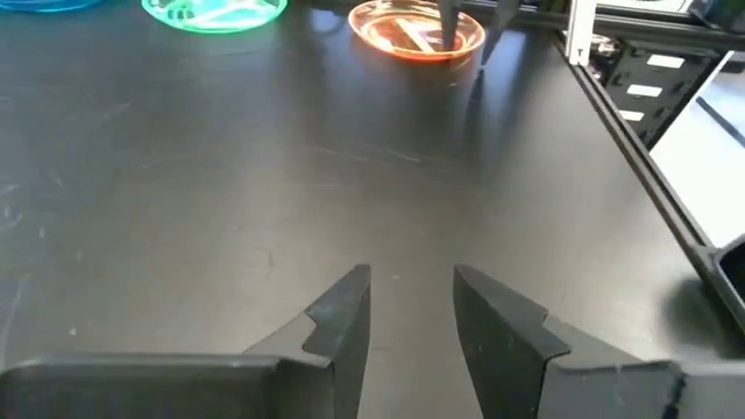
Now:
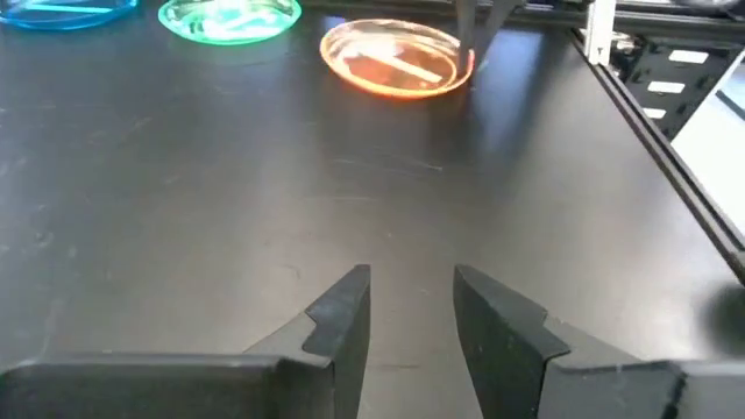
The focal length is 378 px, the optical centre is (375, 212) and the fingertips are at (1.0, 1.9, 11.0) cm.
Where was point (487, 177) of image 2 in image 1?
[473, 171]
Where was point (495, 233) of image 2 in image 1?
[477, 226]
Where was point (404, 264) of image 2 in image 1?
[388, 256]
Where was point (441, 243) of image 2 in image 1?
[426, 237]
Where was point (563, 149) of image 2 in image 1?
[542, 145]
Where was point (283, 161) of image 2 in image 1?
[266, 149]
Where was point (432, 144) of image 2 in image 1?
[416, 137]
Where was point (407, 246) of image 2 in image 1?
[391, 238]
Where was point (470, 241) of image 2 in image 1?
[455, 235]
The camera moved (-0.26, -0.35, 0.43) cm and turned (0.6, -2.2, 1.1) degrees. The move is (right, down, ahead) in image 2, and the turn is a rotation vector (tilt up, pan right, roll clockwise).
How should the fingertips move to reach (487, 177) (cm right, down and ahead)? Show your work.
Same point in image 1: (473, 171)
Lens distortion: small
With the camera's turn undone = (473, 171) rotated by (-0.6, 2.2, -1.1) degrees = (488, 173)
Shift in y = 173 − 177 = -4 px, too small to triangulate
Depth by eye ≈ 27.9 cm
Right of the camera = (x − centre x) × depth ÷ focal length = (487 − 375) × 27.9 ÷ 378 = 8.3 cm
Down from the camera = (y − centre y) × depth ÷ focal length = (177 − 212) × 27.9 ÷ 378 = -2.6 cm
Offset = (right, down, depth) − fingertips = (8.3, -2.6, 27.9) − (1.0, 1.9, 11.0) = (7.3, -4.5, 16.9) cm
Between the fingers? no
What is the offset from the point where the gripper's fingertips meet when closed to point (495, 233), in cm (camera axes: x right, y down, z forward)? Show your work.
Same point in image 1: (477, 226)
Lens distortion: small
With the camera's turn undone = (477, 226) rotated by (-0.6, 2.2, -1.1) degrees = (493, 228)
Shift in y = 228 − 233 = -5 px, too small to triangulate
Depth by eye ≈ 24.1 cm
Right of the camera = (x − centre x) × depth ÷ focal length = (495 − 375) × 24.1 ÷ 378 = 7.7 cm
Down from the camera = (y − centre y) × depth ÷ focal length = (233 − 212) × 24.1 ÷ 378 = 1.3 cm
Offset = (right, down, depth) − fingertips = (7.7, 1.3, 24.1) − (1.0, 1.9, 11.0) = (6.7, -0.6, 13.1) cm
Between the fingers? no
